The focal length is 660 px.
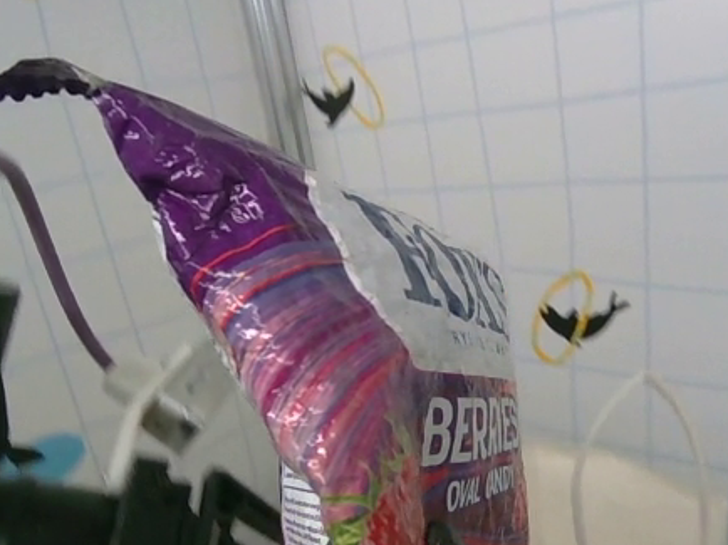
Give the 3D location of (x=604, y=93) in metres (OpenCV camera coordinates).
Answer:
(0.202, -0.150, 0.554)

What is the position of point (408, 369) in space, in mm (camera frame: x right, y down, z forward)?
(6, 12, 83)

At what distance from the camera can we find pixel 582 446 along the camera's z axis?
2.188 feet

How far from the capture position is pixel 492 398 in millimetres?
113

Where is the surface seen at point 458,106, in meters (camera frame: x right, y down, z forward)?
(0.094, -0.162, 0.656)

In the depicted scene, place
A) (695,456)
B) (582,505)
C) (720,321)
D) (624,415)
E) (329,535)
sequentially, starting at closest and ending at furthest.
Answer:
1. (329,535)
2. (582,505)
3. (720,321)
4. (695,456)
5. (624,415)

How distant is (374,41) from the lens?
70.1 centimetres

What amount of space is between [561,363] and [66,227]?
0.505m

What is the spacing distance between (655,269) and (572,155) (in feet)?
0.405

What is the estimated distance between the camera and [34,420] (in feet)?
2.057

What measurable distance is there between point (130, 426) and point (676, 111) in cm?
46.5

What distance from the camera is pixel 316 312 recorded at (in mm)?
72

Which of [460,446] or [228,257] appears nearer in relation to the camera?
[228,257]

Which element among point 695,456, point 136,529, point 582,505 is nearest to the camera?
point 136,529

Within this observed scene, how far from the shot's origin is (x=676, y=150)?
0.526 metres

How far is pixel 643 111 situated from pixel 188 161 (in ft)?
1.768

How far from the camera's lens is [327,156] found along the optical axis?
79.8cm

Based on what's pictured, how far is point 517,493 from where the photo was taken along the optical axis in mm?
118

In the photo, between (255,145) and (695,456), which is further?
(695,456)

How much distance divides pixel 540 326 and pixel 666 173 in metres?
0.197

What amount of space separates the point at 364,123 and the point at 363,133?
0.46 inches

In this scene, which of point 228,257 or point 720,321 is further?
point 720,321

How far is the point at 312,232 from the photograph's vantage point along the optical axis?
7.8 centimetres
